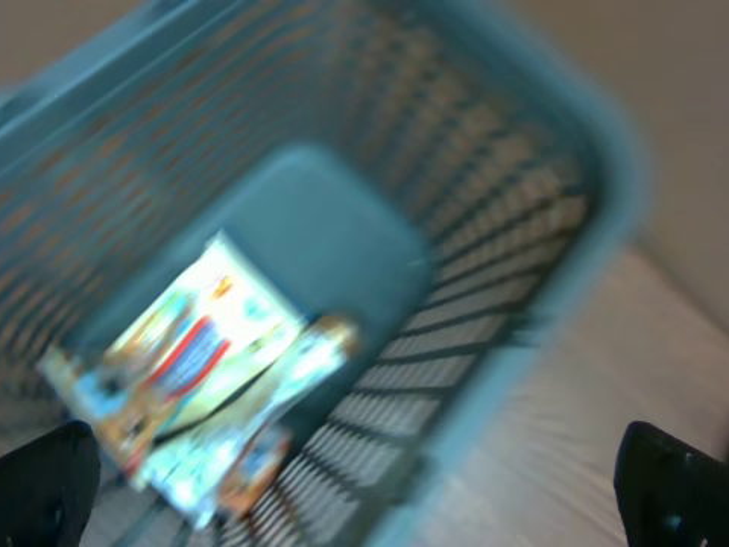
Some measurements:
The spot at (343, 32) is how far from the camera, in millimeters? 376 mm
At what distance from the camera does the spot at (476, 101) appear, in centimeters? 36.3 cm
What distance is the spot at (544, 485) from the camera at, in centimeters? 53.8 cm
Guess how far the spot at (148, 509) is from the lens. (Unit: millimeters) 370 mm
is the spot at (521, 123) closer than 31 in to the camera Yep
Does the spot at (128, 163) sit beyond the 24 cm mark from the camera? Yep
